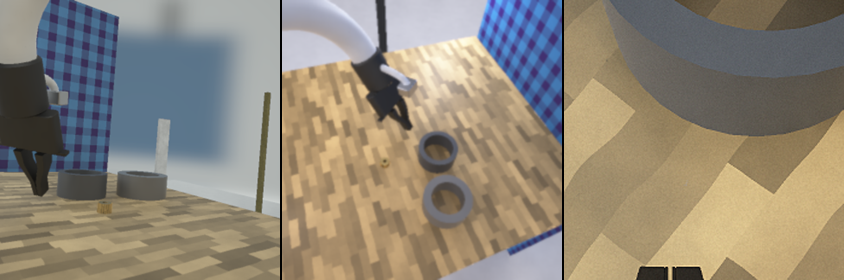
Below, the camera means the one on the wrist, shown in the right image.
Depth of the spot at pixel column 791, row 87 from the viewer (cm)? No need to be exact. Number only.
14
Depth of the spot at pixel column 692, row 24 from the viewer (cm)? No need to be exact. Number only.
14
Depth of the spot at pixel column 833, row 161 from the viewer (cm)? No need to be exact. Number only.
18
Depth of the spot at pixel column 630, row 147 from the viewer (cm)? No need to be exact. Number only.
18
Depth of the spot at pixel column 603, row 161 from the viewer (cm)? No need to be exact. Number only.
18
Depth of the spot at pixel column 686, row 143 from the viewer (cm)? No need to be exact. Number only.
18
